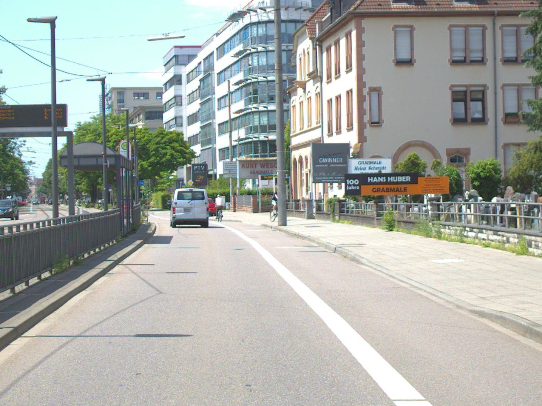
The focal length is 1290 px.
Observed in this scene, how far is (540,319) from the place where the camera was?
48.7 ft

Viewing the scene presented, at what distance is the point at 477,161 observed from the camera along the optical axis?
7266 cm

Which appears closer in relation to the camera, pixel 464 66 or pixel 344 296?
pixel 344 296

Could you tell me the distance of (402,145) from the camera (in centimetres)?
7220

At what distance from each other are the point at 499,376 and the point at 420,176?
49.7 metres

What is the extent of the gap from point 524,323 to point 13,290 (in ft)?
22.0

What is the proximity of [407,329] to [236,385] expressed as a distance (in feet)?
16.1

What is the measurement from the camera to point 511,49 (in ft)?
239

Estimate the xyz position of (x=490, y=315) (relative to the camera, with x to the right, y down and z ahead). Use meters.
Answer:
(2.76, 1.40, 16.31)

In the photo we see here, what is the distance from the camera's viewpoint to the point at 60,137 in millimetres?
26805

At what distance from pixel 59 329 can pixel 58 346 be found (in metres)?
1.72

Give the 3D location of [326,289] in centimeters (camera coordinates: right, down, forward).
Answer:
(91, 143, 2154)

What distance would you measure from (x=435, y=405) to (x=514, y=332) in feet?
17.9

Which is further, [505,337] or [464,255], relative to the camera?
[464,255]

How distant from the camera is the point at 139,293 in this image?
20182 mm

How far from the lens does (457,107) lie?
2854 inches

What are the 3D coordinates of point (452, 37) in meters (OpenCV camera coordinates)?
(10.13, -9.17, 72.52)

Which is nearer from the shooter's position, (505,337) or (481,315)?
(505,337)

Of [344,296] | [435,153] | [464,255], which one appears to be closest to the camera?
[344,296]

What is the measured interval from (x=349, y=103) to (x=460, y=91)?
26.6 ft

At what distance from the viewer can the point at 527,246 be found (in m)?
26.9

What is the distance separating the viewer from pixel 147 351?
12.4 metres

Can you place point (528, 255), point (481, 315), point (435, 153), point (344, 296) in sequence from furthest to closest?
point (435, 153) > point (528, 255) > point (344, 296) > point (481, 315)
